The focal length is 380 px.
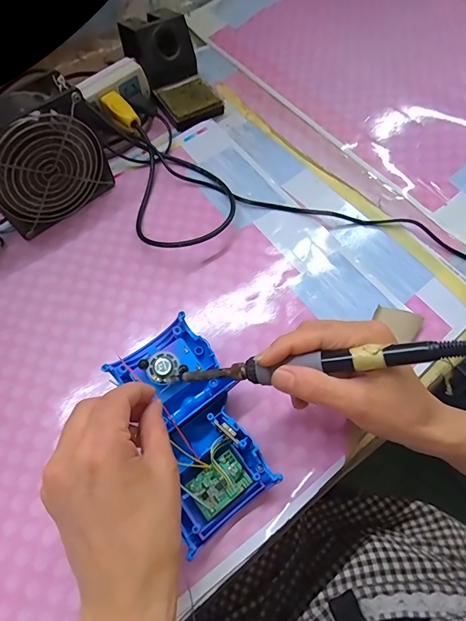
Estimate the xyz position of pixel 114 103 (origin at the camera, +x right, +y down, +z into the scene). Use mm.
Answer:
(-139, -245, 447)

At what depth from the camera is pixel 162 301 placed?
373 millimetres

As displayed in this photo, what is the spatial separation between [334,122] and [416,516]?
1.613 feet

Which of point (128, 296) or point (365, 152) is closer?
point (128, 296)

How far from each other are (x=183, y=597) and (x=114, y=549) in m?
0.112

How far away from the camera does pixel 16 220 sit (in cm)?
38.4

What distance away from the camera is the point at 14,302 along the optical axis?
1.231 ft

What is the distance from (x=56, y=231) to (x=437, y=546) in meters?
0.539

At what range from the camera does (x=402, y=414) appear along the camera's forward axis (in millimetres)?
238

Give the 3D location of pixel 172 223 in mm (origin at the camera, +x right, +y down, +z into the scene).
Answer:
(-67, -96, 417)

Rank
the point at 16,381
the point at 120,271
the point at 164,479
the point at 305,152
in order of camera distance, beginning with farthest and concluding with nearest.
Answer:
the point at 305,152 → the point at 120,271 → the point at 16,381 → the point at 164,479

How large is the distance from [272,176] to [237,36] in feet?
0.908

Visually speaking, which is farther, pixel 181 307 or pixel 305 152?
pixel 305 152

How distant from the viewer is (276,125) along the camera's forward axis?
0.487 metres

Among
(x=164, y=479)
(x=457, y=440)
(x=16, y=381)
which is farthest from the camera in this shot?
(x=16, y=381)

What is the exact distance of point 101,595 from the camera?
18.3 cm

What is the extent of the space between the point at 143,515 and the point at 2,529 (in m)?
0.177

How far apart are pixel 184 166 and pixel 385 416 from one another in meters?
0.351

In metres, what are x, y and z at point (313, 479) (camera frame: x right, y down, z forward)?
(0.064, 0.134, 0.298)

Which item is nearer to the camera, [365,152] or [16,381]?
[16,381]

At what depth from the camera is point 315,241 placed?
1.324 ft

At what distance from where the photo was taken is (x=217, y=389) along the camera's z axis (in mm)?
323

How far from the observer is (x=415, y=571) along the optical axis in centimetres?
36.9
